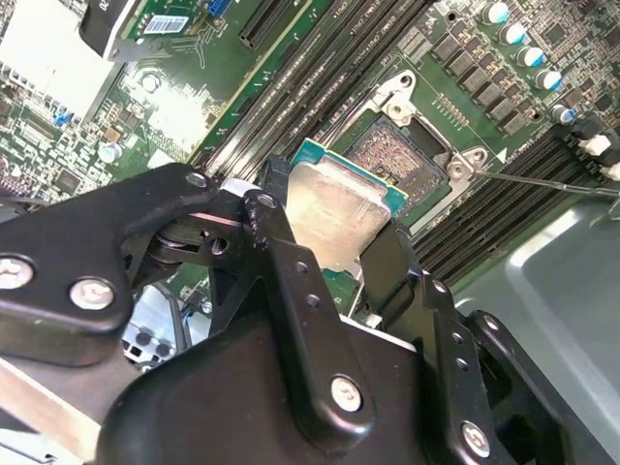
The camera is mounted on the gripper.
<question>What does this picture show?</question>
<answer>A black robotic gripper holds a processor chip near an open socket on a green computer motherboard.</answer>
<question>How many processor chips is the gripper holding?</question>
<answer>Just one</answer>
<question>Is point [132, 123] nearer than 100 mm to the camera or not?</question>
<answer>nope</answer>
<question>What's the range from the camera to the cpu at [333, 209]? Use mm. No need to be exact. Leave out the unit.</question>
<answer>145</answer>
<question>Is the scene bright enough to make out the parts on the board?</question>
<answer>Yes, the scene is brightly lit and the parts on the board can be made out.</answer>
